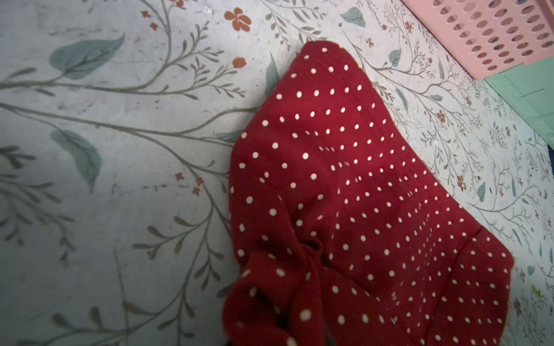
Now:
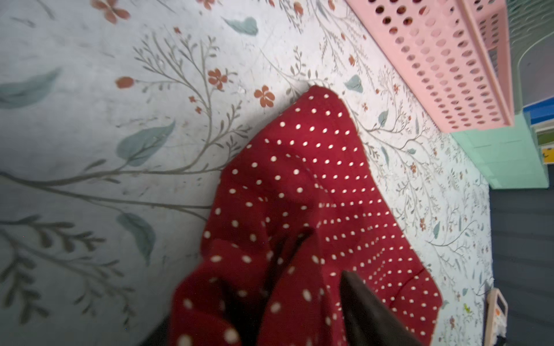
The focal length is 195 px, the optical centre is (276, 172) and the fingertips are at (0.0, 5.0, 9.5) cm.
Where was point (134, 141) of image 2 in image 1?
[72, 52]
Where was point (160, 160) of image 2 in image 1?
[107, 75]
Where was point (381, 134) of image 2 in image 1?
[394, 75]
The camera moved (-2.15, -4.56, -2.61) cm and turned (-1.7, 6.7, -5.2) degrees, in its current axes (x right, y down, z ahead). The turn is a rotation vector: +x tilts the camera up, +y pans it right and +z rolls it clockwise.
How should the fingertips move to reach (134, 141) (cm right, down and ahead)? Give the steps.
In image 1: (72, 52)
Lens distortion: small
Without the rotation = (72, 52) rotated by (1.7, -6.7, 5.2) degrees = (27, 3)
Shift in y = 3 - 141 = -138 px
Pixels from centre = 3 - 172 = -169 px
Depth = (focal length * move down - pixels from centre * move ahead) / shift = (195 * (-4.56) - (-169) * (-2.61)) / (-138) = (-889.2 - 441.09) / (-138) = -1330.29 / (-138) = 9.6 cm
Right of the camera ≈ -7.1 cm
Down from the camera ≈ -1.4 cm
From the fingertips = (right, down, depth) - fingertips = (-7.1, -1.4, 9.6) - (0.0, 5.0, 9.5) = (-7.1, -6.4, 0.1) cm
Is that point where the fingertips would close? no
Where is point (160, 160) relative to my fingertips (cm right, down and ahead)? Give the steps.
In image 1: (107, 75)
Lens distortion: small
Without the rotation = (107, 75) rotated by (1.7, -6.7, 5.2) degrees = (70, 37)
Shift in y = 37 - 160 = -123 px
Pixels from centre = 37 - 172 = -135 px
Depth = (focal length * move down - pixels from centre * move ahead) / shift = (195 * (-4.56) - (-135) * (-2.61)) / (-123) = (-889.2 - 352.35) / (-123) = -1241.55 / (-123) = 10.1 cm
Right of the camera = (x - centre x) * depth / focal length = (160 - 276) * 10.1 / 195 = -6.0 cm
Down from the camera = (y - centre y) * depth / focal length = (160 - 172) * 10.1 / 195 = -0.6 cm
From the fingertips = (right, down, depth) - fingertips = (-6.0, -0.6, 10.1) - (0.0, 5.0, 9.5) = (-6.0, -5.6, 0.6) cm
Is that point where the fingertips would close? no
